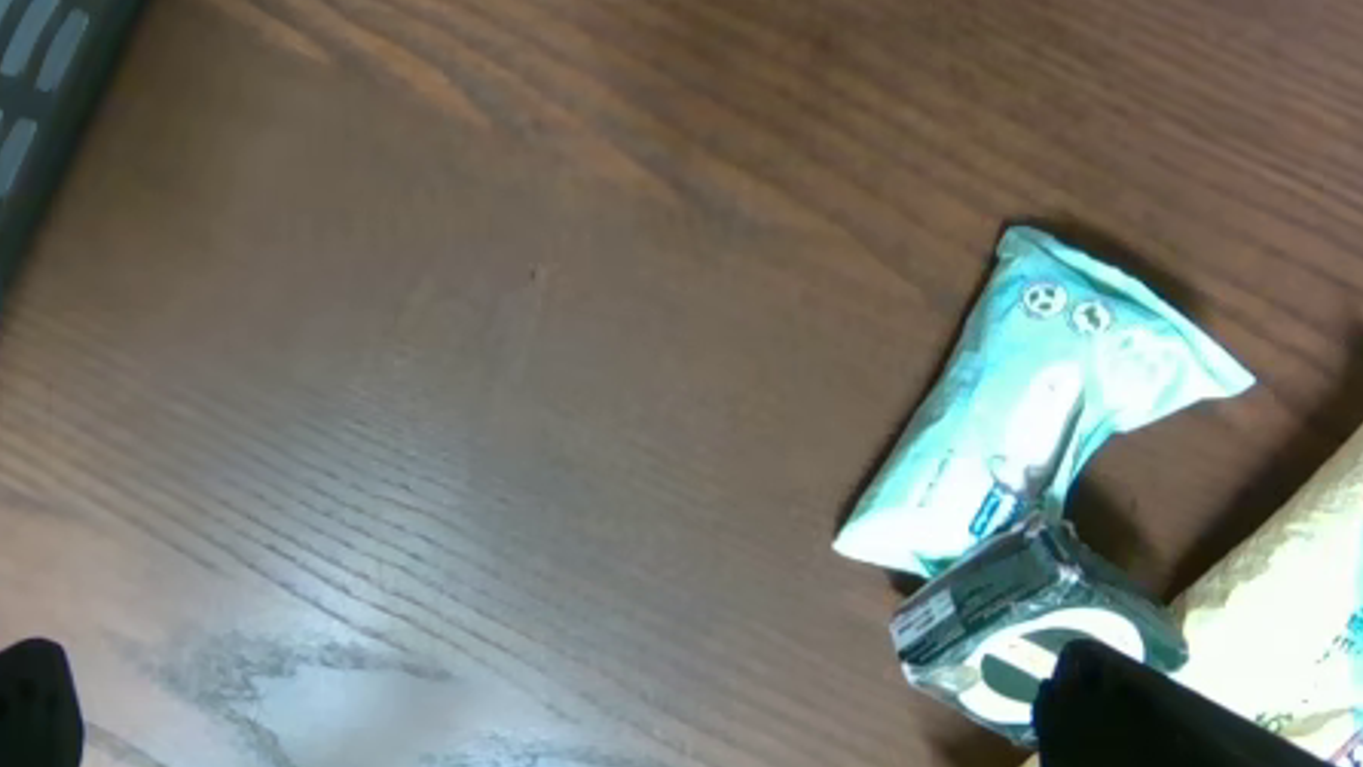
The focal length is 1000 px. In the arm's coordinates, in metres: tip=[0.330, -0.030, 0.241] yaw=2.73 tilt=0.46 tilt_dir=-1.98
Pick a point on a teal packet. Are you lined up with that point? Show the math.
Teal packet: at (1080, 362)
Spot straight below the gripper: (544, 453)
Error right in the image ~ 0.167 m
Error up in the image ~ 0.034 m
Image right, in the arm's axes = (cos(yaw), sin(yaw)) = (cos(2.73), sin(2.73)) = (-0.916, 0.400)
Image up, in the arm's axes = (-sin(yaw), cos(yaw)) = (-0.400, -0.916)
Move = error right * image right + error up * image up = 0.167 * (-0.916, 0.400) + 0.034 * (-0.400, -0.916) = (-0.167, 0.036) m
Goal = tip + move = (0.330, -0.030) + (-0.167, 0.036) = (0.163, 0.006) m
Distance to move = sqrt((-0.167)**2 + 0.036**2) = 0.171 m
Lined up (within 0.02 m)? 0.171 >= 0.02, so no
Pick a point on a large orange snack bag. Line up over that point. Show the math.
Large orange snack bag: at (1352, 612)
Spot straight below the gripper: (544, 453)
Error right in the image ~ 0.238 m
Error up in the image ~ -0.039 m
Image right, in the arm's axes = (cos(yaw), sin(yaw)) = (cos(2.73), sin(2.73)) = (-0.916, 0.400)
Image up, in the arm's axes = (-sin(yaw), cos(yaw)) = (-0.400, -0.916)
Move = error right * image right + error up * image up = 0.238 * (-0.916, 0.400) + (-0.039) * (-0.400, -0.916) = (-0.202, 0.131) m
Goal = tip + move = (0.330, -0.030) + (-0.202, 0.131) = (0.128, 0.101) m
Distance to move = sqrt((-0.202)**2 + 0.131**2) = 0.241 m
Already lined up (within 0.02 m)? 0.241 >= 0.02, so no
